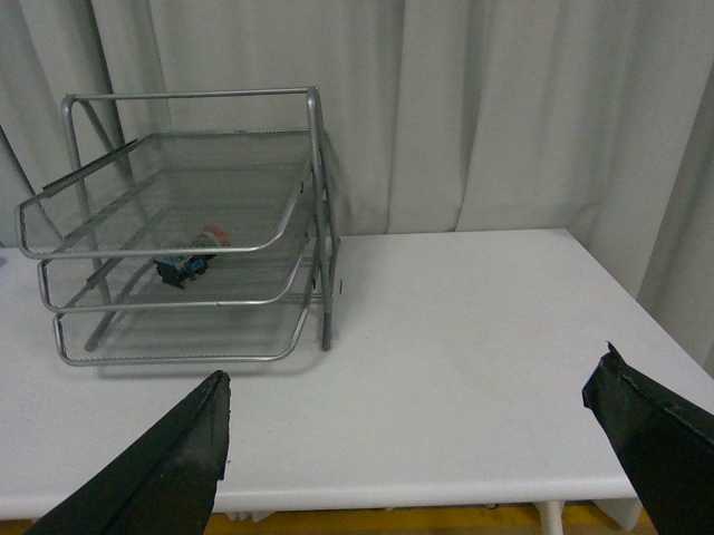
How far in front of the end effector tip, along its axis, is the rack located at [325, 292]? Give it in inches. approx. 14.3 in
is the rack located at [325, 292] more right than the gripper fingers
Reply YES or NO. NO
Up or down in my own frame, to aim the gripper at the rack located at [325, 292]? down
